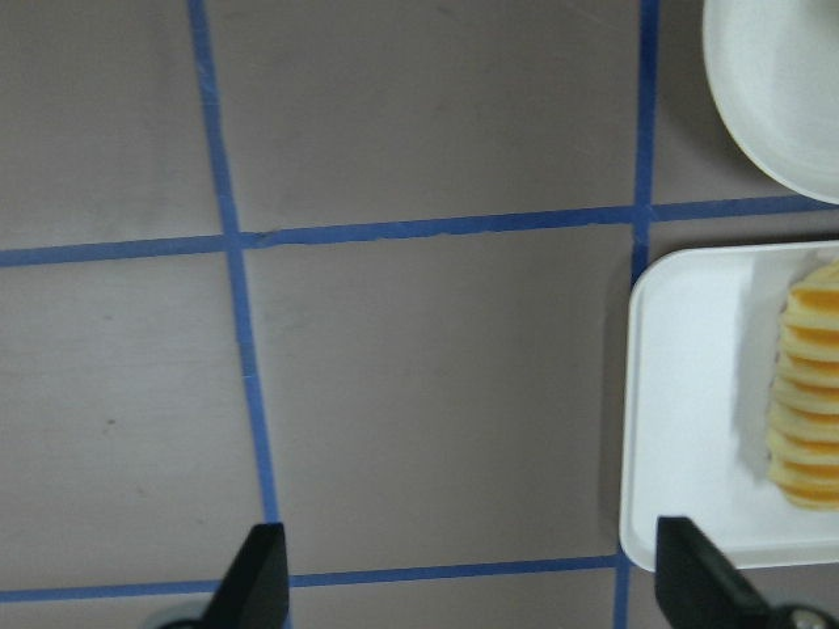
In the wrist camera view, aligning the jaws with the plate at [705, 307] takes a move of 16 centimeters to the right and 4 centimeters up.
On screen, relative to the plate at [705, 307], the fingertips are lower.
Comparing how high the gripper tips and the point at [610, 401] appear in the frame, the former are lower.
